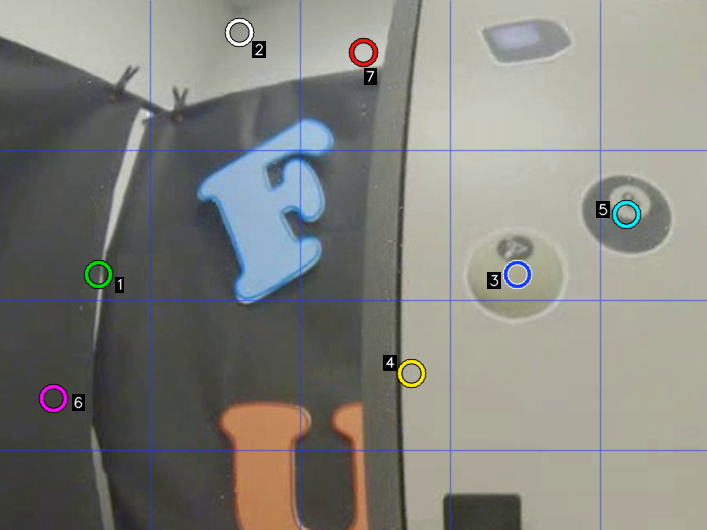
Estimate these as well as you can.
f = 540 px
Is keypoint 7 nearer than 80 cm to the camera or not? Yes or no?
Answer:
no
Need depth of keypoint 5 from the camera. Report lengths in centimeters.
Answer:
23.0 cm
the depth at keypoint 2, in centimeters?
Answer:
209.5 cm
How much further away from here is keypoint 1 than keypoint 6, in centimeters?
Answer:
17.9 cm
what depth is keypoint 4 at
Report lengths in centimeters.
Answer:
23.7 cm
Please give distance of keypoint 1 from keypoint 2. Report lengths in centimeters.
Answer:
150.5 cm
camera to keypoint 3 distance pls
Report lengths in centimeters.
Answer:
23.7 cm
